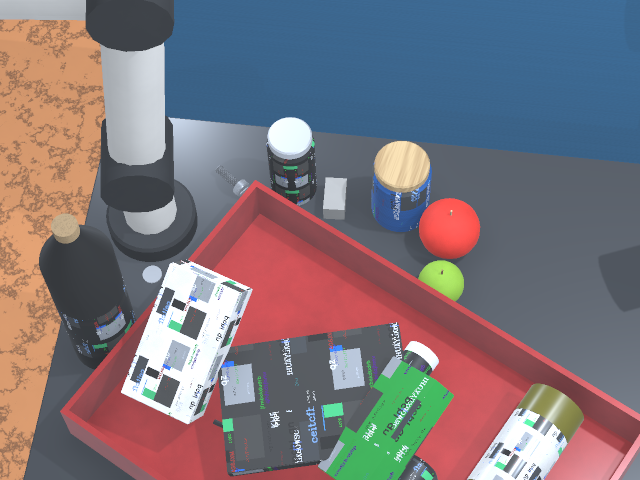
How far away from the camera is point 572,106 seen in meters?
2.20

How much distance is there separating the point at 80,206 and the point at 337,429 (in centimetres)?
140.9

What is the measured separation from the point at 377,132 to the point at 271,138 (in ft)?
1.58

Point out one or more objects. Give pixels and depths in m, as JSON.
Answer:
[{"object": "box", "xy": [186, 340], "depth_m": 1.761}]

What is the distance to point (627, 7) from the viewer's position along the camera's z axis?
1978 mm

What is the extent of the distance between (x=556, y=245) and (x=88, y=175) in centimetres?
138.5

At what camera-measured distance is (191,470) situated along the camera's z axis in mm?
1813

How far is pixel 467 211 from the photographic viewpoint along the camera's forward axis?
74.94 inches

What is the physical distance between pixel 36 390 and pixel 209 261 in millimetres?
1042

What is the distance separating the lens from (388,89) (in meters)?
2.23

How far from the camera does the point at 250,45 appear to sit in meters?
2.17

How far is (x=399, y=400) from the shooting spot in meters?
1.73

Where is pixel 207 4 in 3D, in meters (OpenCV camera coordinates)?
(-0.162, -0.340, 2.099)

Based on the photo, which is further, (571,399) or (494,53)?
(494,53)

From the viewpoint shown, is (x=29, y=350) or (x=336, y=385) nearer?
(x=336, y=385)

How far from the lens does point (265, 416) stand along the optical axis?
69.96 inches

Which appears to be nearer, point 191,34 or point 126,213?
point 126,213

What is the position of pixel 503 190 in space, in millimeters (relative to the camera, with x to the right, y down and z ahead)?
(252, -68, 1996)
